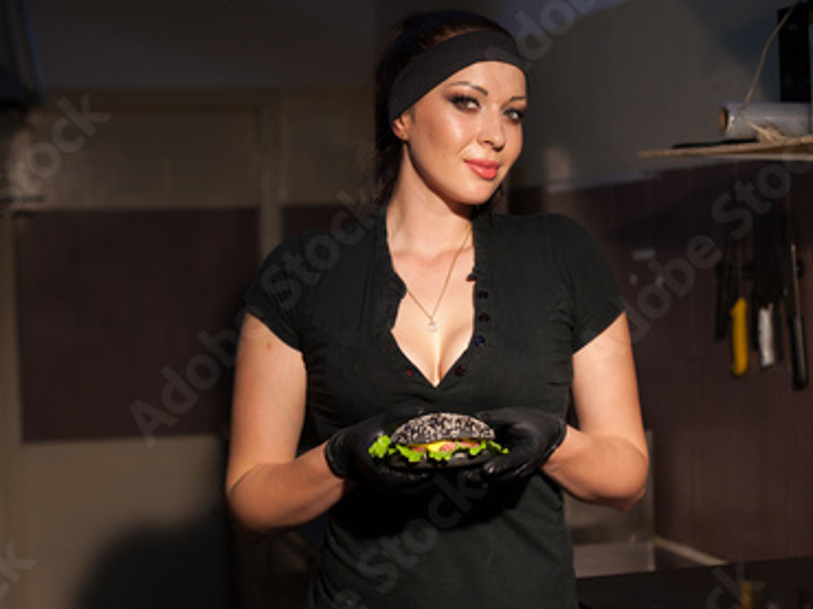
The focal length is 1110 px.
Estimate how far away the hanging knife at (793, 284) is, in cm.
173.3
